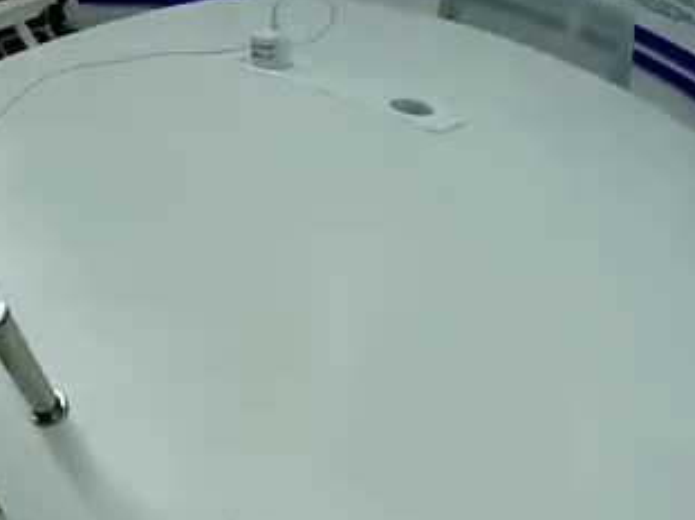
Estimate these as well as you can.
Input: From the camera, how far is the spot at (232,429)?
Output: It's about 160 millimeters away.
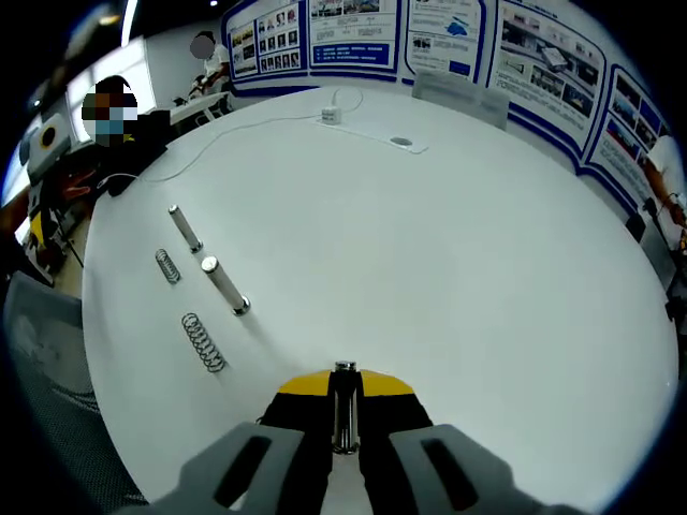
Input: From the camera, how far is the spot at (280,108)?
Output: It's about 565 millimeters away.
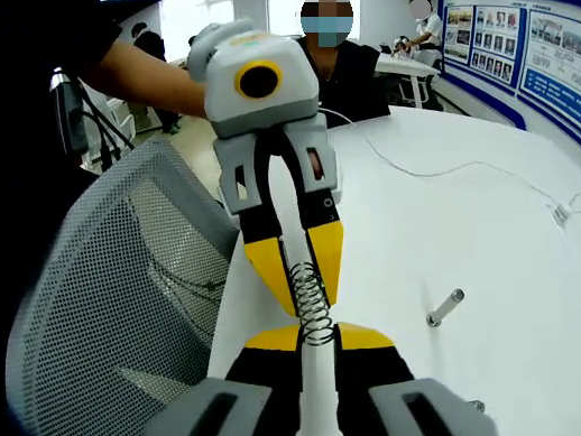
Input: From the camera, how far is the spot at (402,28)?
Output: It's about 2873 millimeters away.
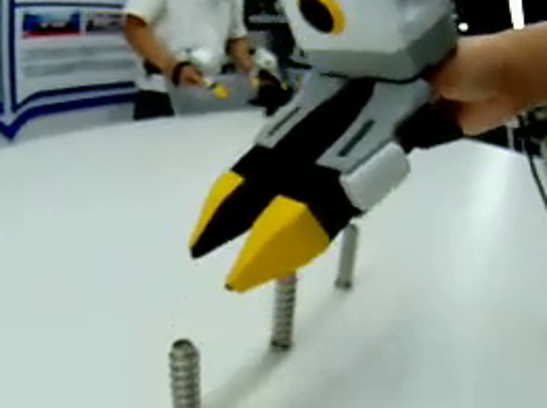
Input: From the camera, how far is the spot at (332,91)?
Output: It's about 237 millimeters away.
